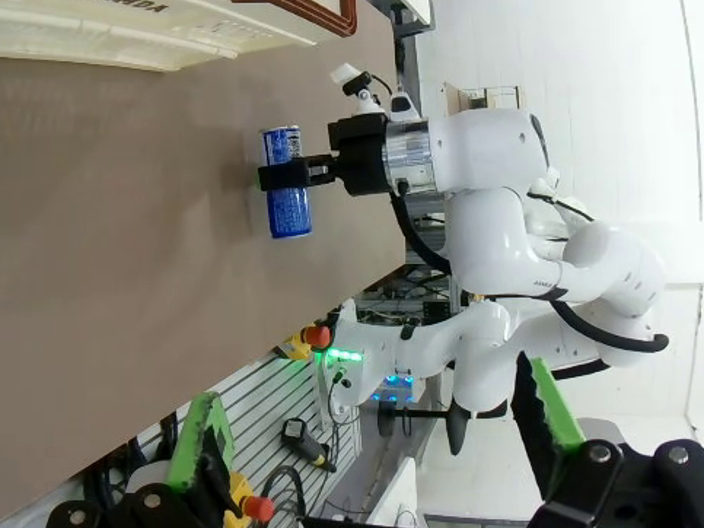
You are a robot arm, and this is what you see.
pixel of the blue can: x=289, y=215
